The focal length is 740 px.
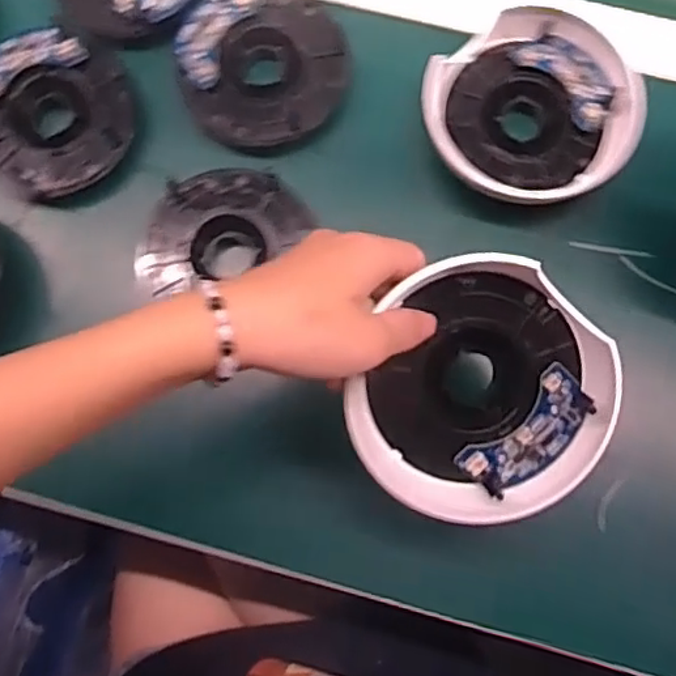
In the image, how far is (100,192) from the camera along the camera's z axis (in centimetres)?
45.5

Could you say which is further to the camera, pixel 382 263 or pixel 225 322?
pixel 382 263

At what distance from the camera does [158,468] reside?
1.432 feet

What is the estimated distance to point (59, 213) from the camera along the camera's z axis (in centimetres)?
45.7

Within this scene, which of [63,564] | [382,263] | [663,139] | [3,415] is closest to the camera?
[3,415]

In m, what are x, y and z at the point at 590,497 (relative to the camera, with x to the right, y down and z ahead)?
(0.146, 0.092, 0.426)

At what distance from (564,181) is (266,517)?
26.9 centimetres

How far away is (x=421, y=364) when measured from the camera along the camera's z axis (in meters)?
0.339

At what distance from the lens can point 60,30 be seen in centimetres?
44.4

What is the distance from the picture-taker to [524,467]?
34.1cm

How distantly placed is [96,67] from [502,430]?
32.3 centimetres

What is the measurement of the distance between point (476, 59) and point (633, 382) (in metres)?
0.216

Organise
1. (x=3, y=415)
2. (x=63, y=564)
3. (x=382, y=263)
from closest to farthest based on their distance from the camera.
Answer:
(x=3, y=415) → (x=382, y=263) → (x=63, y=564)

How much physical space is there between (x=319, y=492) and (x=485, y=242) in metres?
0.184

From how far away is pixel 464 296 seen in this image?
340 mm

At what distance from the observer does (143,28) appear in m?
0.449

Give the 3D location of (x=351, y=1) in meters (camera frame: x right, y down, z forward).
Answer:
(0.008, -0.206, 0.452)

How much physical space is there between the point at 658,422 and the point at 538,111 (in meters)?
0.197

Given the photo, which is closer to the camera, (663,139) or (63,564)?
(663,139)

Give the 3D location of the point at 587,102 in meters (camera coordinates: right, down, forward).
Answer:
(0.146, -0.137, 0.430)

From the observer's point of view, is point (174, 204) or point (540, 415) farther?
point (174, 204)

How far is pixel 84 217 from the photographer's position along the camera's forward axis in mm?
457

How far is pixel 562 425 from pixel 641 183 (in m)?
0.181
